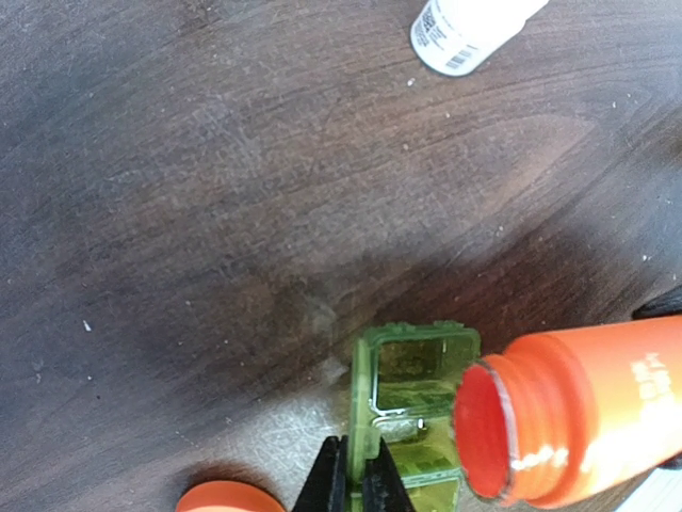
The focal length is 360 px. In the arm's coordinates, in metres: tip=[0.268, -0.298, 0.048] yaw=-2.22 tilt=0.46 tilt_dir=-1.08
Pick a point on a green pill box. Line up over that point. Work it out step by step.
Green pill box: pixel (415, 394)
Where the gripper would land: (354, 452)
Error right in the image ≈ 0.019 m
Error up in the image ≈ 0.015 m
Image right, in the arm's axes = (cos(yaw), sin(yaw)) = (cos(-2.22), sin(-2.22)) = (-0.605, -0.797)
Image up, in the arm's axes = (-sin(yaw), cos(yaw)) = (0.797, -0.605)
Move = error right × image right + error up × image up = 0.019 × (-0.605, -0.797) + 0.015 × (0.797, -0.605) = (0.000, -0.024) m
Goal = tip + move = (0.268, -0.298) + (0.000, -0.024) = (0.268, -0.322) m
Length of the move = √(0.000² + (-0.024)²) = 0.024 m
Lined up already (within 0.02 m)? 0.024 ≥ 0.02, so no
